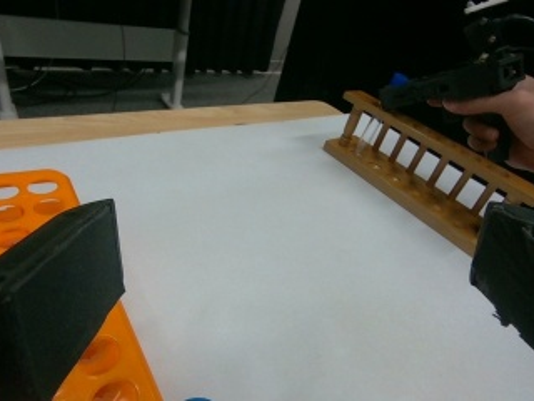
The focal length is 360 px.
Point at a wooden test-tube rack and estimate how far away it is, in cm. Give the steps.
Pixel: (454, 219)
Edges: (407, 210), (448, 138)
Size in the image = √((448 - 407)² + (210 - 138)²) = 83 px
Actual size ≈ 9.0 cm
Depth = focal length · actual size / size in the image = 360 · 9.0 / 83 = 39.0 cm
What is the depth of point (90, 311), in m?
0.076
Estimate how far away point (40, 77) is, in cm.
180.6
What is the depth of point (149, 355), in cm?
21.8
